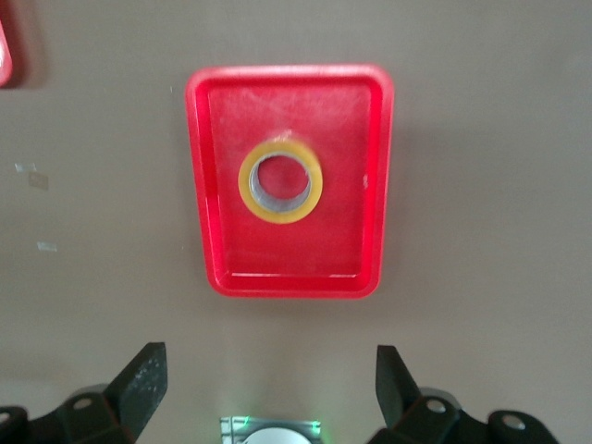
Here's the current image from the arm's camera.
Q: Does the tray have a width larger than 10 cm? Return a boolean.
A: true
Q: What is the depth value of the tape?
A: 52.4 cm
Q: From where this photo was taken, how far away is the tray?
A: 52.2 cm
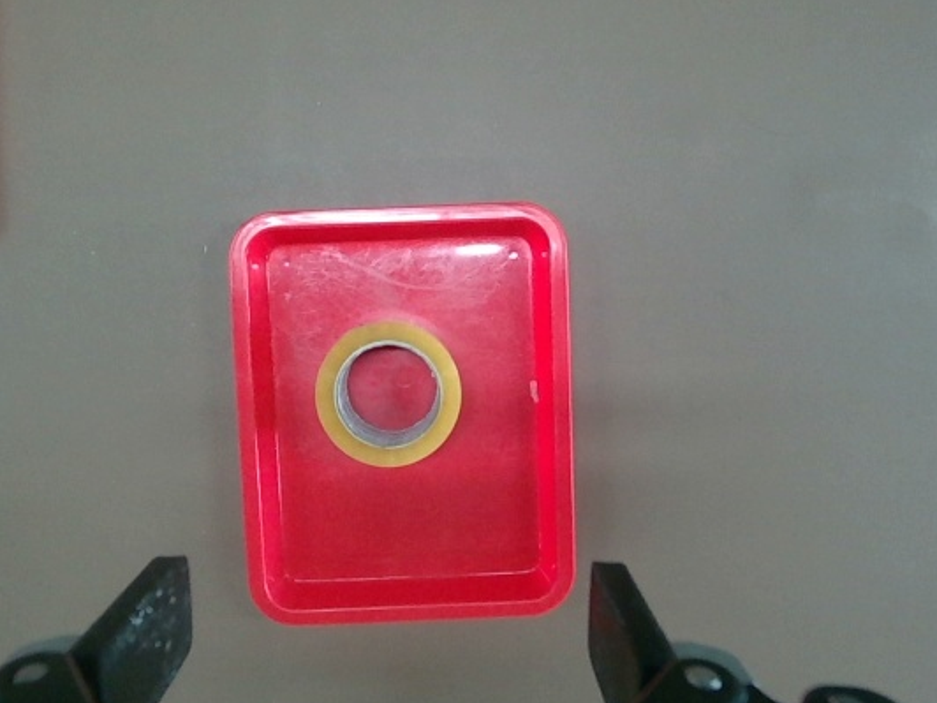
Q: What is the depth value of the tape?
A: 57.1 cm
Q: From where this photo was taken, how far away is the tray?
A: 57.6 cm
